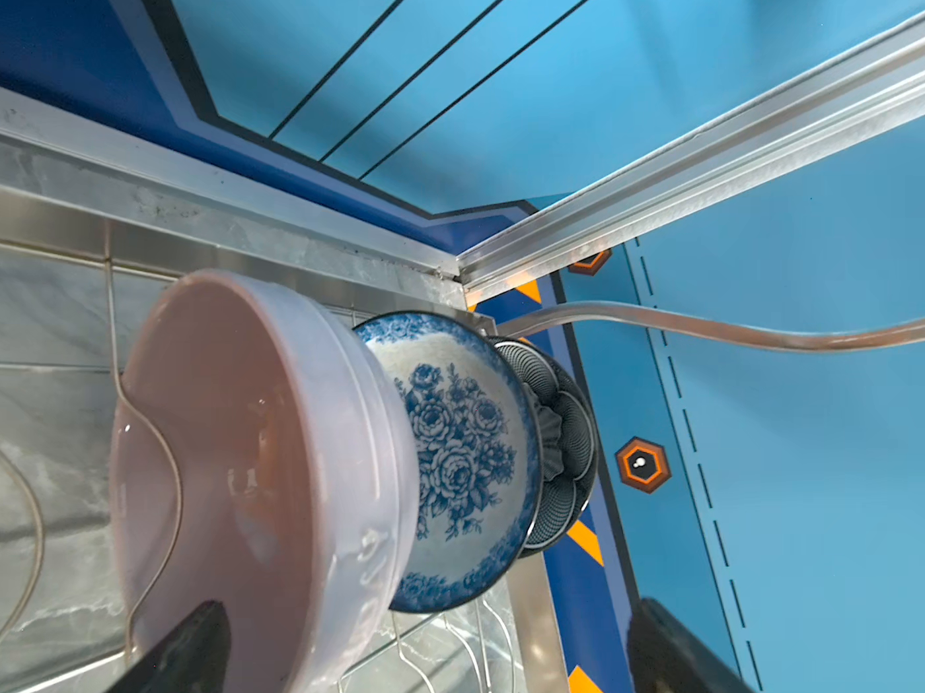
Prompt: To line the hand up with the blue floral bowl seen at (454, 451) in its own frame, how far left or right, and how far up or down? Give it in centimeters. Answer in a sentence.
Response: In the gripper frame, pointing the fingers straight at the blue floral bowl seen at (454, 451) calls for a shift of 1.1 centimetres to the right and 4.7 centimetres down.

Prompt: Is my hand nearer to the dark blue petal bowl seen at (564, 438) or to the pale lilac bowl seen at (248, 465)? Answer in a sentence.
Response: Closer one's the pale lilac bowl.

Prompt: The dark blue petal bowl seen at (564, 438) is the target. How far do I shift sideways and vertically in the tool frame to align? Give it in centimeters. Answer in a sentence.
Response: Move the gripper 7.7 centimetres to the right and 6.0 centimetres down.

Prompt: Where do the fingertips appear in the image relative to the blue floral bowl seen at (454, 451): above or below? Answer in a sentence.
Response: In the image, the fingertips are below the blue floral bowl seen at (454, 451).

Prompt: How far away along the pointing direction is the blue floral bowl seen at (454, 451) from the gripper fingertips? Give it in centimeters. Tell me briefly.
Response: Still 12.4 centimetres.

